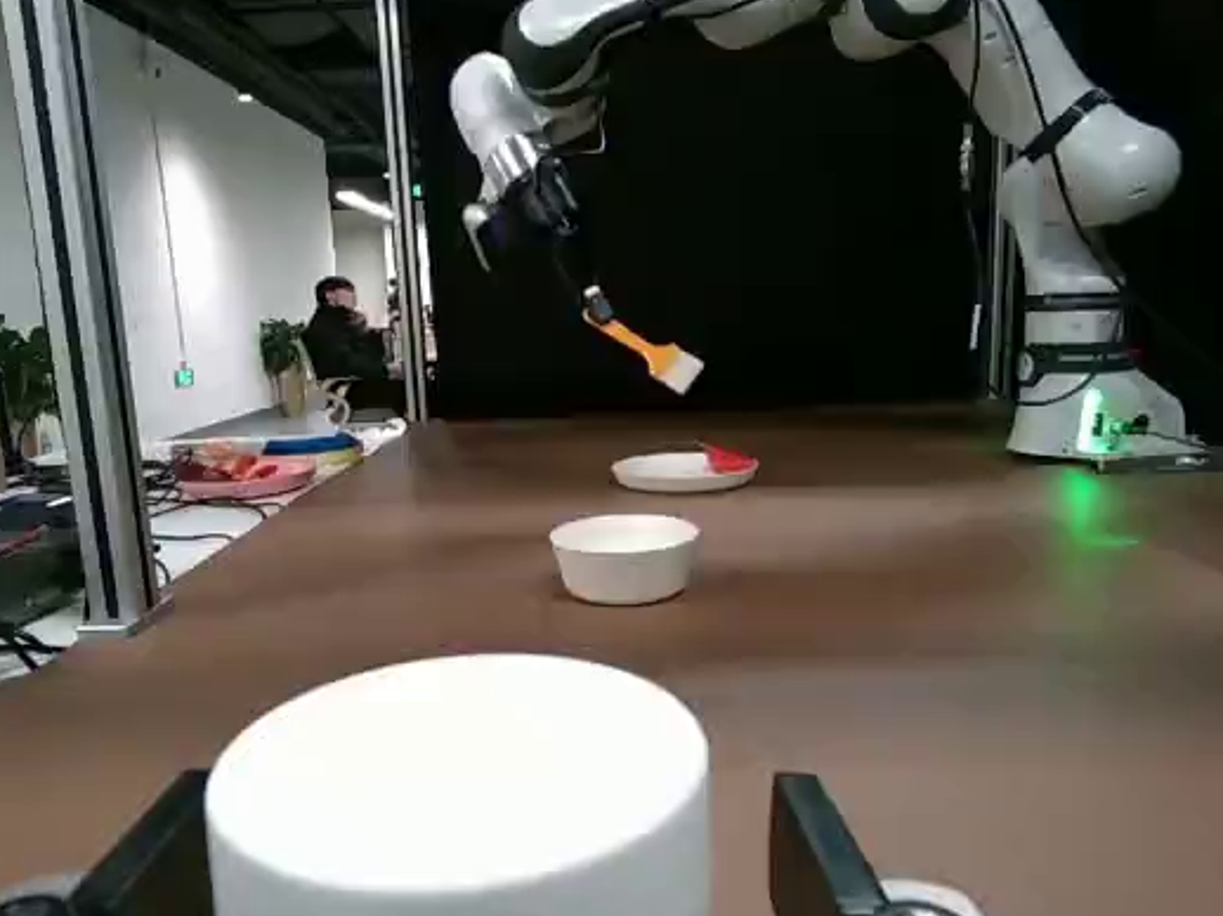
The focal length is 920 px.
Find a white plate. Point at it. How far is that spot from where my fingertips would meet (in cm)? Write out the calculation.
Where the fingertips would meet: pixel (508, 785), depth: about 15.6 cm
White plate: pixel (681, 473), depth: about 117.5 cm
Ahead = object depth - fingertip depth = 117.5 - 15.6 = 101.9 cm
Right of the fingertips: about 16.7 cm
Down from the fingertips: about -6.9 cm
Straight-line distance = sqrt(ahead^2 + right^2 + down^2) = sqrt(101.9^2 + 16.7^2 + (-6.9)^2) = 103.5 cm
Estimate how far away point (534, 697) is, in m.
0.14
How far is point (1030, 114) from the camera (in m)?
1.02
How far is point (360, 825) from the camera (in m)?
0.11
